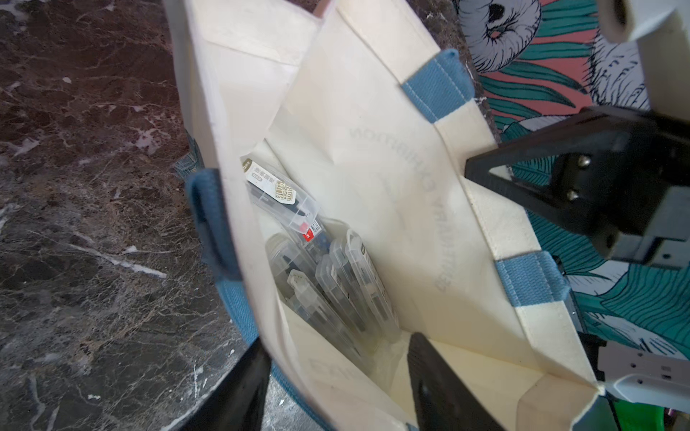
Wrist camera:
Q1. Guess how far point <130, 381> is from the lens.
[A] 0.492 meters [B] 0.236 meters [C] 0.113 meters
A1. B

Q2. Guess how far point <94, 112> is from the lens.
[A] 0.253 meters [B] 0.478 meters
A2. A

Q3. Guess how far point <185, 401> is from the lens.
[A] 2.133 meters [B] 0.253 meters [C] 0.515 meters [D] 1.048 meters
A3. B

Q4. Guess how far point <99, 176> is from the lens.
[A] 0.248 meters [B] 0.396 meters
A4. A

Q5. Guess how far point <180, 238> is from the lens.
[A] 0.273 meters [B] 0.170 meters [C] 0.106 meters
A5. A

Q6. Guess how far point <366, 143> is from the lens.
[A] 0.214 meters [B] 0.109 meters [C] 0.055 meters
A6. A

